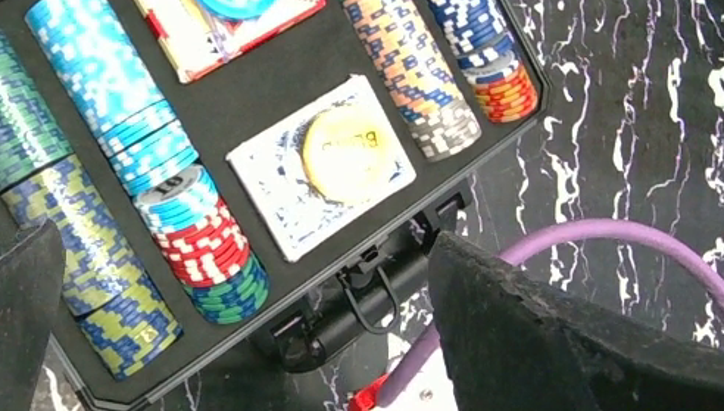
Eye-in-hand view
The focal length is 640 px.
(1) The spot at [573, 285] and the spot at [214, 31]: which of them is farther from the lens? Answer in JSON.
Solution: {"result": "spot at [573, 285]"}
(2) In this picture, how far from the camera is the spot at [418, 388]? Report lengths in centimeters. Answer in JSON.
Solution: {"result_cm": 26.6}
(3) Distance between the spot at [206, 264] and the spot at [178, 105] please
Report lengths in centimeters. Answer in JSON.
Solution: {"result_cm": 8.1}
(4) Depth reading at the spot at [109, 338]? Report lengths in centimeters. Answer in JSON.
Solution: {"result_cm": 28.0}
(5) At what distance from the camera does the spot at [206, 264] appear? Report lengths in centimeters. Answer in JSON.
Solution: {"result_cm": 30.2}
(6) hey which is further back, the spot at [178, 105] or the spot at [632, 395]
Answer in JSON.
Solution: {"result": "spot at [178, 105]"}
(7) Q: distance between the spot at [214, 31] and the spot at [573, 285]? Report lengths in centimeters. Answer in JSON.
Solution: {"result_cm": 32.8}
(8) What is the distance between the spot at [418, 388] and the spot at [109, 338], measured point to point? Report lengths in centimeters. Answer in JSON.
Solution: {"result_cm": 13.8}
